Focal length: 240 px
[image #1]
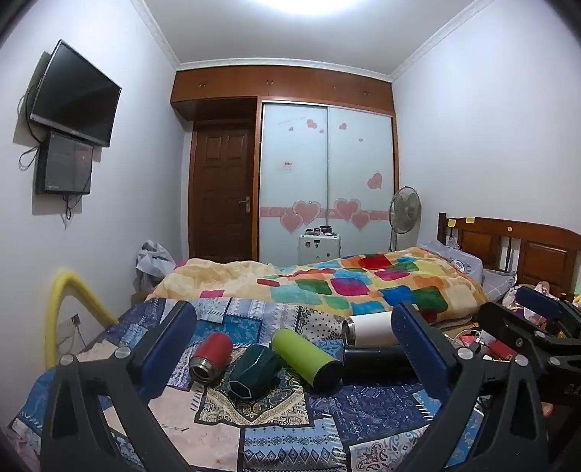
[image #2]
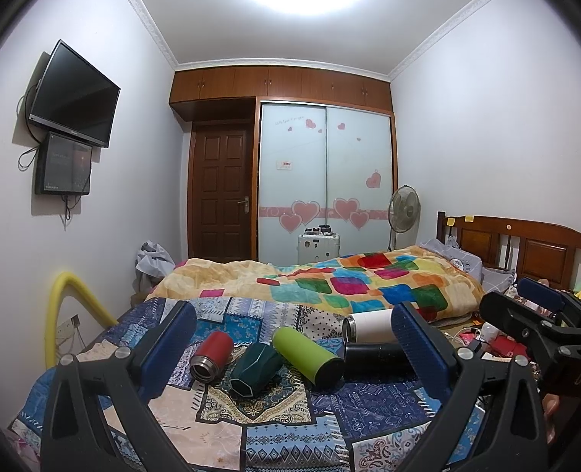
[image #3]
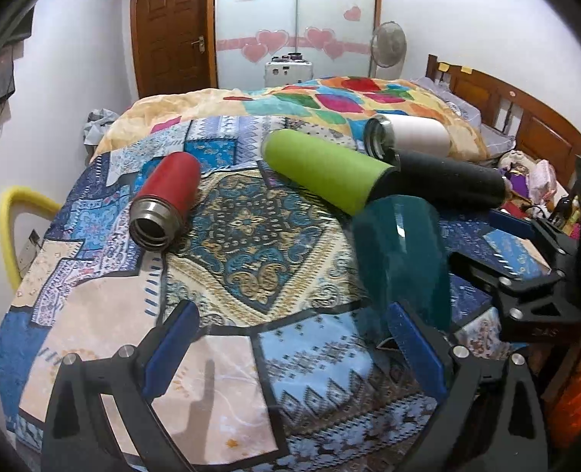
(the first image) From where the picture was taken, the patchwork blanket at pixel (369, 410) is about 11.0 inches away.
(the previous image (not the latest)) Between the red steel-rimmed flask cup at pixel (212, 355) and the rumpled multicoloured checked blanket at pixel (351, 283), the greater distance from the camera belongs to the rumpled multicoloured checked blanket.
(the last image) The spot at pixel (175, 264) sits 7.5 inches from the camera.
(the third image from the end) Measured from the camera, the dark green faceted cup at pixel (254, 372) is 13.0 inches away.
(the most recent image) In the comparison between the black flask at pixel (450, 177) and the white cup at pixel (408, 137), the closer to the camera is the black flask.
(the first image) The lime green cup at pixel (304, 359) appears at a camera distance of 14.6 inches.
